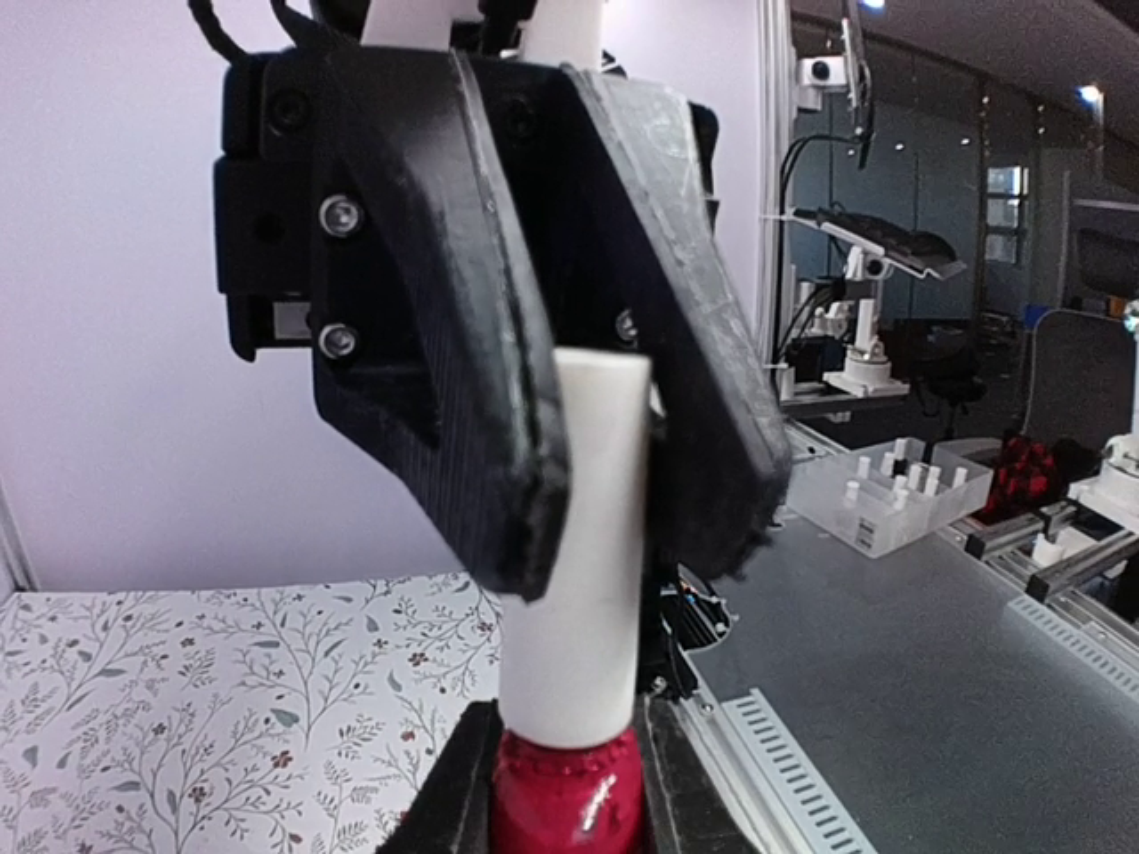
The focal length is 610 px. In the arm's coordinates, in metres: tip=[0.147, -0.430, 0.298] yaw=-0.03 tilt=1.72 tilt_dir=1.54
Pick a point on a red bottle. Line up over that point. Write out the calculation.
Red bottle: at (566, 815)
Going straight down, the gripper lands: below the picture
Offset right in the picture ~ 0.000 m
Offset up in the picture ~ -0.030 m, ignoring height (the point only appears above the landing spot because of the viewpoint)
Picture right, in the arm's axes = (cos(yaw), sin(yaw)) = (cos(-0.03), sin(-0.03)) = (1.000, -0.030)
Picture up, in the arm's axes = (-sin(yaw), cos(yaw)) = (0.030, 1.000)
Move = offset right * picture right + offset up * picture up = 0.000 * (1.000, -0.030) + (-0.030) * (0.030, 1.000) = (-0.001, -0.030) m
Target = tip + move = (0.147, -0.430) + (-0.001, -0.030) = (0.146, -0.460) m
Length of the move = sqrt((-0.001)**2 + (-0.030)**2) = 0.030 m
Already lined up (within 0.02 m)? 0.030 >= 0.02, so no
